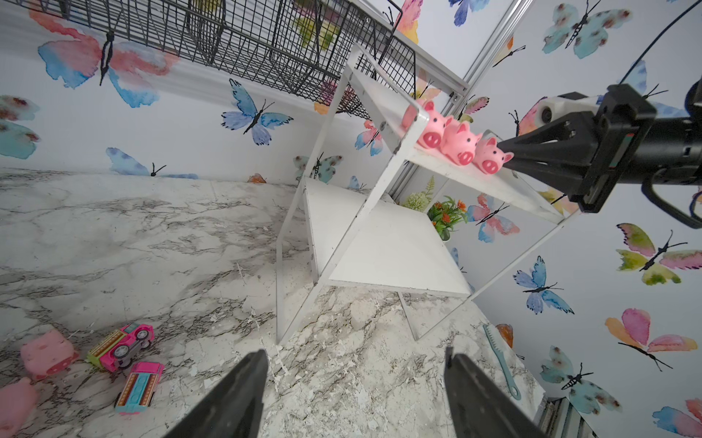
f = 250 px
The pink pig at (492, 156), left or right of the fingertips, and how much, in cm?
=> Close to 13.3 cm right.
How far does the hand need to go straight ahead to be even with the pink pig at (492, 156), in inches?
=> Approximately 6.9 in.
